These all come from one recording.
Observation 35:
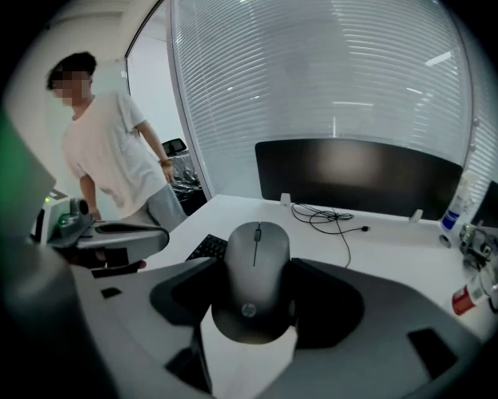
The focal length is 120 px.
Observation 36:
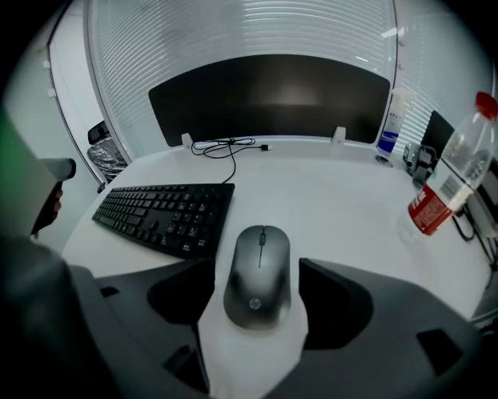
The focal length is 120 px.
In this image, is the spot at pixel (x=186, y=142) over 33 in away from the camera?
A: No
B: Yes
A: No
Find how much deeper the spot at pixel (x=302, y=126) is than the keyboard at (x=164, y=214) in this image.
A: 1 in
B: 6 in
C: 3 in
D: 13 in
B: 6 in
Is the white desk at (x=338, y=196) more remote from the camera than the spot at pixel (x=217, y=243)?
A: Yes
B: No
A: Yes
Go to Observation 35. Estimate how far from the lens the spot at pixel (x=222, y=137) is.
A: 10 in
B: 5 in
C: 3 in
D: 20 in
D: 20 in
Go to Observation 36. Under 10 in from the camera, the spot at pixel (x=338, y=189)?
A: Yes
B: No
A: Yes
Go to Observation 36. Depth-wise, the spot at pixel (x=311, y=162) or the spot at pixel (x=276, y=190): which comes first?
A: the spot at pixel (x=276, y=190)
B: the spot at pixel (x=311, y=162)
A: the spot at pixel (x=276, y=190)
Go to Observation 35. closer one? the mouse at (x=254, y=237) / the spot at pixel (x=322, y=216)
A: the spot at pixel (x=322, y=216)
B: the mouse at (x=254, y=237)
B: the mouse at (x=254, y=237)
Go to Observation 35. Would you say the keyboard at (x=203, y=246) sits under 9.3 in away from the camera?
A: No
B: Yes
A: No
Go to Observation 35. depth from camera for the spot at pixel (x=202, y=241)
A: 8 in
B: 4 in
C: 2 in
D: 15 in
D: 15 in
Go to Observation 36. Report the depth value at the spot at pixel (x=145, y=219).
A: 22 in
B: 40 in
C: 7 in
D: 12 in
C: 7 in
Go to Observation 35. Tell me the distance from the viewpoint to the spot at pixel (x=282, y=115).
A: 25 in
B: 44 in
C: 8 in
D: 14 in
D: 14 in
